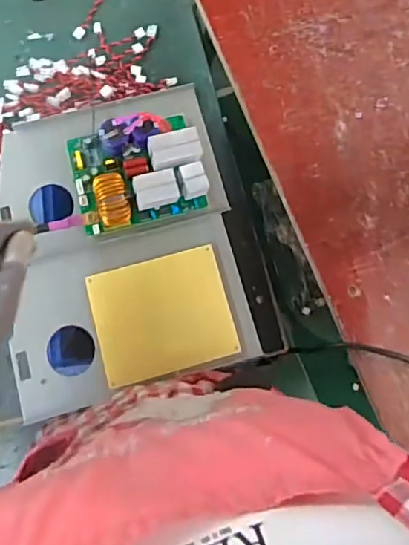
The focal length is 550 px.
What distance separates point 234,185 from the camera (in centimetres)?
76.2

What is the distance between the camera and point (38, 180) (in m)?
0.66

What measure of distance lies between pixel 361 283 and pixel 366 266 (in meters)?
0.02

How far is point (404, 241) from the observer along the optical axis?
2.374 ft

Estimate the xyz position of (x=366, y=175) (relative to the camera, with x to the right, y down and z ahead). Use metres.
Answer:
(0.208, -0.130, 0.722)

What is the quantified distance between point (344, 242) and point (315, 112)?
172 millimetres

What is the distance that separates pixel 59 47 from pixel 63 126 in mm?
163

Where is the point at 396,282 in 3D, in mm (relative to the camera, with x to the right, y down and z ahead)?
(233, 4, 721)

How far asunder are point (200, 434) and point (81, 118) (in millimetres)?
467

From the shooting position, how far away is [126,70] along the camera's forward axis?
74.2 centimetres

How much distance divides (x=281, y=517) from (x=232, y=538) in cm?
2.4

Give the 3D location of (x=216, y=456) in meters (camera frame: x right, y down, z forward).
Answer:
(0.004, 0.093, 0.326)

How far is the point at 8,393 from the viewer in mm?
714

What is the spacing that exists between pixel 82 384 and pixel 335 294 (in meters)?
0.32

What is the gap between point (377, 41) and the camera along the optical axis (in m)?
0.74

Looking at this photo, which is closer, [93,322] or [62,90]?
[93,322]

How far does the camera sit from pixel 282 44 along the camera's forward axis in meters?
0.72

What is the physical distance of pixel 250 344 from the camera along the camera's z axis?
680mm

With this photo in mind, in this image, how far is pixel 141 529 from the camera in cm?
28.6
